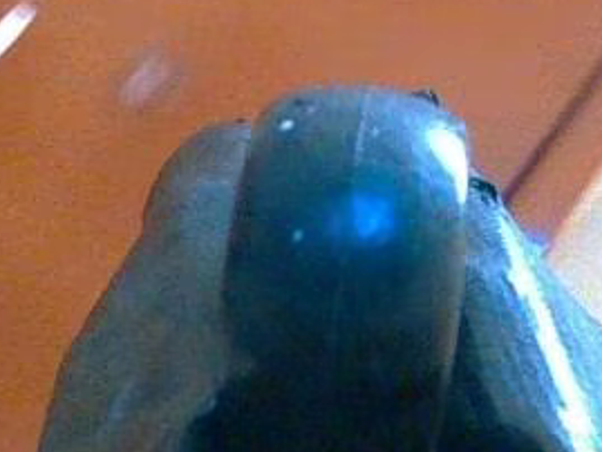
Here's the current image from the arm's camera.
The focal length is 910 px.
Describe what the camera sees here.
A dark, glossy shape with a rounded end fills the middle of the view, with a blue glow and bright reflections on it. Greyish, finger-like parts sit on either side of it. Behind them is a blurry orange-brown surface, with a pale area at the right edge.
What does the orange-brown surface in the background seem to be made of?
It looks like wood, though the image is too blurry to be certain.
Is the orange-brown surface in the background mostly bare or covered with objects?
The part that can be seen is mostly bare.
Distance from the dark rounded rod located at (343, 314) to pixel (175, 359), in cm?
1.3 centimetres
